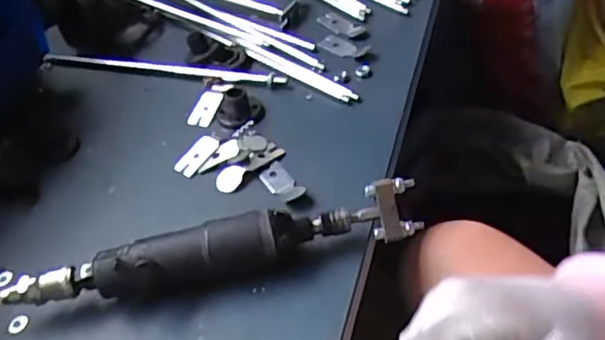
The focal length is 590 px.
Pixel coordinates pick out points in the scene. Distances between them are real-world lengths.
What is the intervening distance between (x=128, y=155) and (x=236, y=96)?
4.38 inches

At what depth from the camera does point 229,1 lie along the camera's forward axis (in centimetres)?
69.2

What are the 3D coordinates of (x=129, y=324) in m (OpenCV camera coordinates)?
(-0.118, 0.106, 0.404)

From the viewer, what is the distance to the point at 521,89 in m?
0.964

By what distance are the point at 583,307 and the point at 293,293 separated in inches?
8.04

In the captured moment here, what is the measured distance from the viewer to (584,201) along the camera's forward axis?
0.694 metres

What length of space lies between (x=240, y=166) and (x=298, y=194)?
61 millimetres

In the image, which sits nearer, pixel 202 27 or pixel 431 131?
pixel 202 27

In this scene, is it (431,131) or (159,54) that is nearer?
(159,54)

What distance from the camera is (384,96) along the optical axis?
1.801ft

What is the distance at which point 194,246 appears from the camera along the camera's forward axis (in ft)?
1.316

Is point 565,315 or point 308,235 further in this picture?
point 308,235

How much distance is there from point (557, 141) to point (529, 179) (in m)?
0.081

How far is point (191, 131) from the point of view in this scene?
0.553 meters

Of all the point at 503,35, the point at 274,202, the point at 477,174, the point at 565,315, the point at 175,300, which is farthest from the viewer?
the point at 503,35

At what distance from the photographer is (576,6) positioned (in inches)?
35.27

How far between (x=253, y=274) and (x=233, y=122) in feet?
0.597

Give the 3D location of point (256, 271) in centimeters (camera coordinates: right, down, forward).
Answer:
(-3.1, 7.0, 40.4)

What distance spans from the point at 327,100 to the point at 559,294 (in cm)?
34.9

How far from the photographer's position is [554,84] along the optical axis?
38.07 inches

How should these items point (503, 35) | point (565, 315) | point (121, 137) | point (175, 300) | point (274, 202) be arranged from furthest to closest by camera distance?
point (503, 35), point (121, 137), point (274, 202), point (175, 300), point (565, 315)

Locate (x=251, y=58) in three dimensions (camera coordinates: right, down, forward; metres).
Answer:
(-0.053, -0.117, 0.619)

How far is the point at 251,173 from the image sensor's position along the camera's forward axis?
491 millimetres
